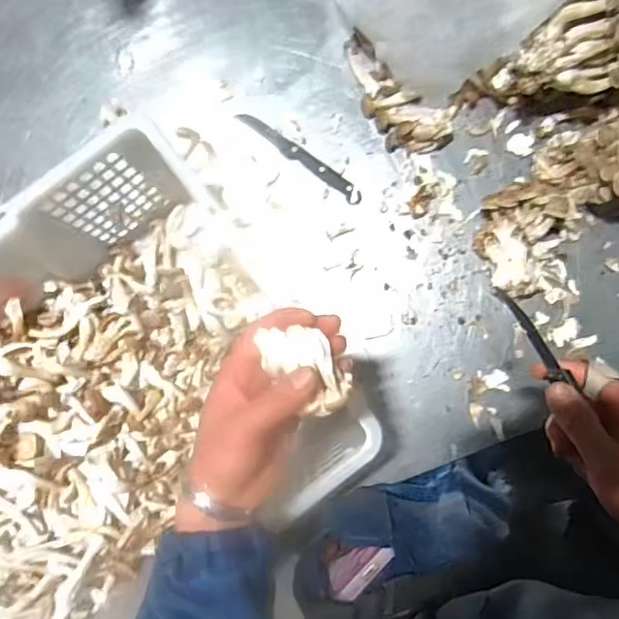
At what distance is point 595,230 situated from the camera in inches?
24.15

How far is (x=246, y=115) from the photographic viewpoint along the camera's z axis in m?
0.647

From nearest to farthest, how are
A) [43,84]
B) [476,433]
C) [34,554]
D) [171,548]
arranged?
[171,548]
[34,554]
[476,433]
[43,84]

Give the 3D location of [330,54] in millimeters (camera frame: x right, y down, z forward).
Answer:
(25, -279, 648)

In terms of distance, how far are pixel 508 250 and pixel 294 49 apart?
0.327 m

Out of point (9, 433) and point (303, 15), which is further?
point (303, 15)

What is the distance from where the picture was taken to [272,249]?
641mm

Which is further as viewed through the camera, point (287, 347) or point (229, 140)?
point (229, 140)

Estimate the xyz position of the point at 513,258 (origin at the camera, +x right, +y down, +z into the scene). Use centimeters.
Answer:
(21.4, -5.2, 57.9)

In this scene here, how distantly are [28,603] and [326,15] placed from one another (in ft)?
2.289

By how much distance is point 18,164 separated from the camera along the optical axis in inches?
26.39

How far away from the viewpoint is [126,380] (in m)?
0.602

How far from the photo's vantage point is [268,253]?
639mm

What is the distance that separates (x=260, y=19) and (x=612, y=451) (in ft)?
1.919

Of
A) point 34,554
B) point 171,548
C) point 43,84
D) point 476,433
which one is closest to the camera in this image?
point 171,548

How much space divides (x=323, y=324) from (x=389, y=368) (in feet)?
0.857

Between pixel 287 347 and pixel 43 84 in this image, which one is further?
pixel 43 84

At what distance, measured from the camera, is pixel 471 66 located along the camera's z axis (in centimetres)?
58.2

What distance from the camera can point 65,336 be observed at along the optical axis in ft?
2.019

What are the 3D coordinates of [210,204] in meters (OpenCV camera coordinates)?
(-0.109, -0.113, 0.636)

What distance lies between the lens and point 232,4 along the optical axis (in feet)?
2.210

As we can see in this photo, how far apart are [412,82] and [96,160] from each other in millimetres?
330

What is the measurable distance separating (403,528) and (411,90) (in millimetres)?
456
